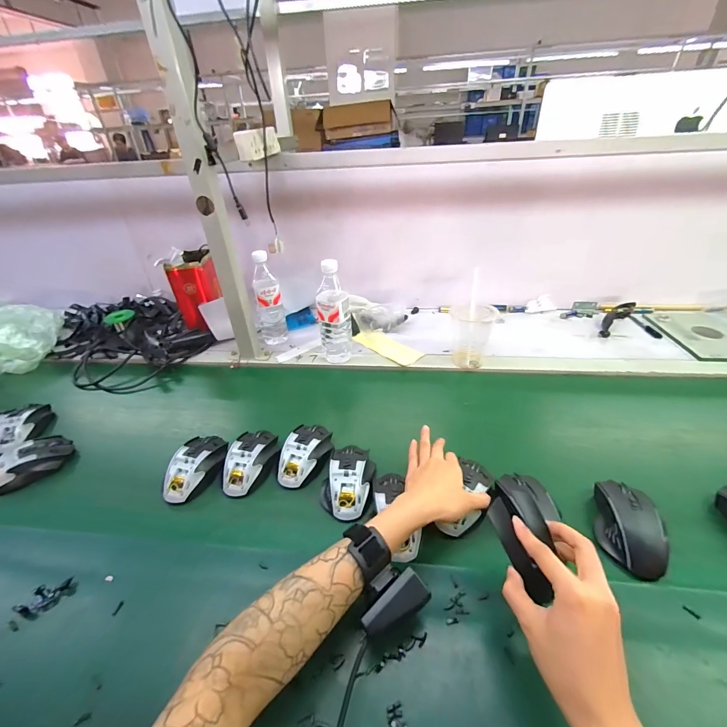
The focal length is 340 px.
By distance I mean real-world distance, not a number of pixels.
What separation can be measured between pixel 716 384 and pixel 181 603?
0.958m

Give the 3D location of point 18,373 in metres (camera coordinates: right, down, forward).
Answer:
(-0.816, 0.021, 0.790)

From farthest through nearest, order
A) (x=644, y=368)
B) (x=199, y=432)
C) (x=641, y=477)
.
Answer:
(x=644, y=368) > (x=199, y=432) > (x=641, y=477)

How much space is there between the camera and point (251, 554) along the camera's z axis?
46.6cm

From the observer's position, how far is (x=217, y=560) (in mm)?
455

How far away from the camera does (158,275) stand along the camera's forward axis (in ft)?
3.306

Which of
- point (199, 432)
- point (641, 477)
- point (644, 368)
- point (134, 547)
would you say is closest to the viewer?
point (134, 547)

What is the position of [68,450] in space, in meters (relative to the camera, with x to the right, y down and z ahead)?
(-0.518, 0.151, 0.595)

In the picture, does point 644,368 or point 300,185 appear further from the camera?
point 300,185

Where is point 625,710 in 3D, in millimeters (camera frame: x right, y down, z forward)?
(188, 248, 262)

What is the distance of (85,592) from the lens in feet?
1.359

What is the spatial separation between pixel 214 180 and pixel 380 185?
0.444 meters

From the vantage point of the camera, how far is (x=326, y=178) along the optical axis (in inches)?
33.38

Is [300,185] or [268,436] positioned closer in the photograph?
[268,436]

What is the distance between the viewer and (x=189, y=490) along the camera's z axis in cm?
51.0

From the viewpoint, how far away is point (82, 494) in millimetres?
521

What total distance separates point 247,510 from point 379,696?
27.1 centimetres

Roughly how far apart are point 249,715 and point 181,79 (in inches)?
30.31

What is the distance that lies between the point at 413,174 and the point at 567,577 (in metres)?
0.871

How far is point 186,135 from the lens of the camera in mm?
536

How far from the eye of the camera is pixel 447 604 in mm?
394

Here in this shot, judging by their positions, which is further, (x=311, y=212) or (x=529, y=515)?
(x=311, y=212)

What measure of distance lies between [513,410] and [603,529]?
1.068 ft
